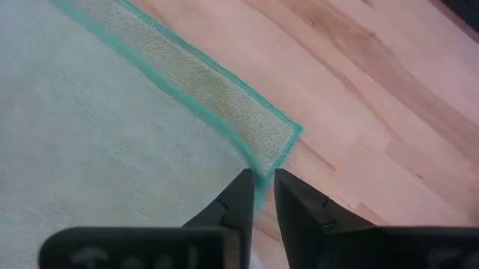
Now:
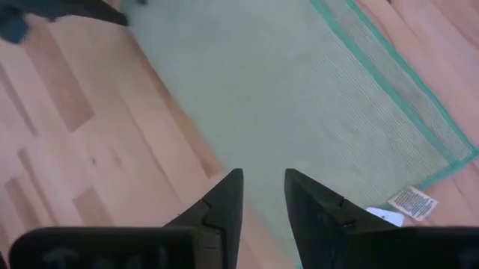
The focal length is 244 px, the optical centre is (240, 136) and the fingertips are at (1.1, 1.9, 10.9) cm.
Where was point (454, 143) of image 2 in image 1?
[273, 125]
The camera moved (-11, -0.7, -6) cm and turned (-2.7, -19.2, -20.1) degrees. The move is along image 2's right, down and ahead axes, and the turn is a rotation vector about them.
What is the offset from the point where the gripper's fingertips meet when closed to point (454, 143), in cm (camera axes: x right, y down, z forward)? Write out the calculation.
Match in image 1: (273, 125)
Lens distortion: small
With the camera's turn undone = (273, 125) rotated by (2.7, 19.2, 20.1) degrees = (366, 141)
Shift in x = 366 - 454 = -88 px
Pixels from centre = 366 - 240 = 126 px
Depth = (focal length * move right - pixels from centre * move ahead) / shift = (244 * (-11) - 126 * (-6)) / (-88) = (-2684 - (-756)) / (-88) = -1928 / (-88) = 21.9 cm
Right of the camera: about 19.5 cm
Down from the camera: about 0.6 cm
From the fingertips = (right, down, depth) - fingertips = (19.5, 0.6, 21.9) - (1.1, 1.9, 10.9) = (18.4, -1.3, 11.0) cm
If I closed now, would that point be between the fingertips? no
